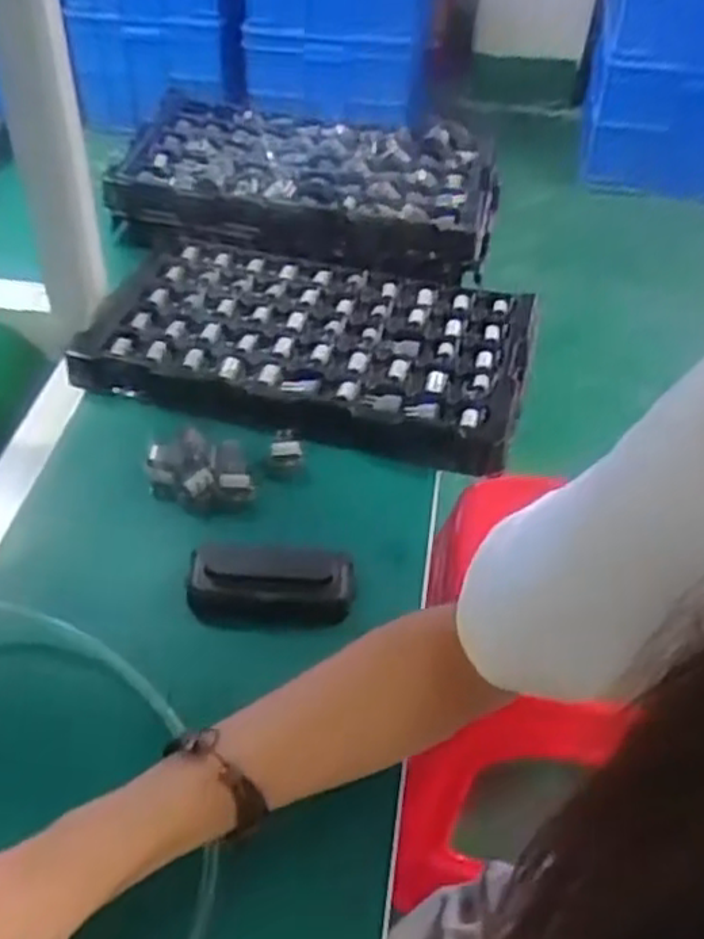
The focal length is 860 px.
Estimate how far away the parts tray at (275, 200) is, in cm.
87.8
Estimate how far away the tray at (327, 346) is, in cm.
74.1
